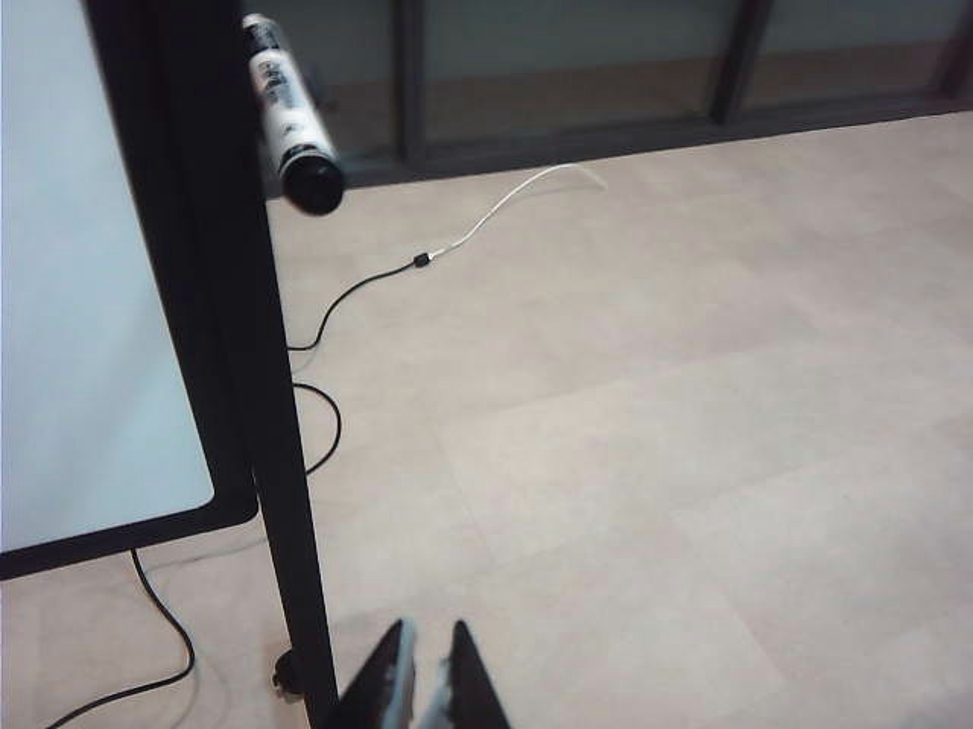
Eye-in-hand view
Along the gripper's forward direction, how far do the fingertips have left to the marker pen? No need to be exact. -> 13 cm
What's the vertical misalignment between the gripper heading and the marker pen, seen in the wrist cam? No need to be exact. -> 4 cm up
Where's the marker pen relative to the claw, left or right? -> left
